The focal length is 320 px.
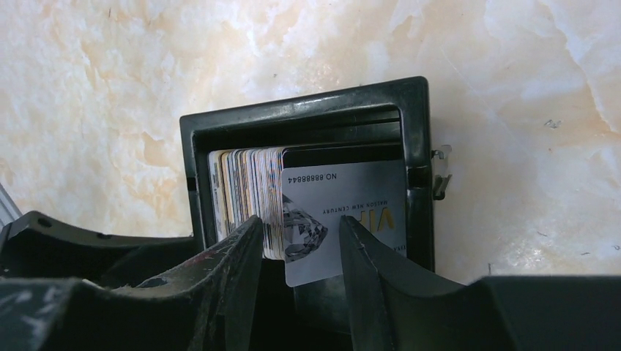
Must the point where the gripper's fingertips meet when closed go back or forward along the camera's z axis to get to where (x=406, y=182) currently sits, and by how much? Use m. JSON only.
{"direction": "back", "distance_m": 0.035}

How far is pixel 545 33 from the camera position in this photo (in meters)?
0.150

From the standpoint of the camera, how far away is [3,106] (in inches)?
16.04

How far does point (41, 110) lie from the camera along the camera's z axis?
36.7 cm

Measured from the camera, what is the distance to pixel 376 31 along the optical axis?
18.6 cm

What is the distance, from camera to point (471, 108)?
6.65 inches

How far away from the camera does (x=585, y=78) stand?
14.6 cm

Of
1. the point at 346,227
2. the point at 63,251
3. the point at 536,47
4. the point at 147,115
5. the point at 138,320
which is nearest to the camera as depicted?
the point at 138,320

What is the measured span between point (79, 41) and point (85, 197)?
0.164 m

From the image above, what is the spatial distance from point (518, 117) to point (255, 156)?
134 millimetres

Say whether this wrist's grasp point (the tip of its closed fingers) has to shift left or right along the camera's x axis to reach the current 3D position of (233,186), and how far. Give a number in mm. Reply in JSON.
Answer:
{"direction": "left", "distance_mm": 34}

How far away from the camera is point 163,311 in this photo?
4.6 centimetres

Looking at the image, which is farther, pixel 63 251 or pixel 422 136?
pixel 63 251

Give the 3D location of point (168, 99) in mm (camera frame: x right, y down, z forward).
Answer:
(-123, -67, 271)

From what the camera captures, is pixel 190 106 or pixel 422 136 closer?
pixel 422 136

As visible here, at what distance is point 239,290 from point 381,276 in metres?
0.043

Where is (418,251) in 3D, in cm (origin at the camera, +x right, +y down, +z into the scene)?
(3.9, 2.7, 11.5)

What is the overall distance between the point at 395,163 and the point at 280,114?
6.1cm

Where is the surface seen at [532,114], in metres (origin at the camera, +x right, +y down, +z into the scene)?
(0.111, -0.032, 0.157)

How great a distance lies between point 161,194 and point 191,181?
0.151 m

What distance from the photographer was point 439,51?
17.2cm

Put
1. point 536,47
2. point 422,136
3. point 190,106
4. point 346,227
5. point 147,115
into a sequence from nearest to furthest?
1. point 422,136
2. point 346,227
3. point 536,47
4. point 190,106
5. point 147,115

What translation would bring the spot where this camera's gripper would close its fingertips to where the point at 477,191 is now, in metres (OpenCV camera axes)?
(0.096, -0.012, 0.024)

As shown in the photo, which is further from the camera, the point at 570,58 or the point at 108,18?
the point at 108,18

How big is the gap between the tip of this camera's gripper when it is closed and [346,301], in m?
0.098

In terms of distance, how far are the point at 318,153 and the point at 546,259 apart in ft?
0.438

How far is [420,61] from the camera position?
17.7 cm
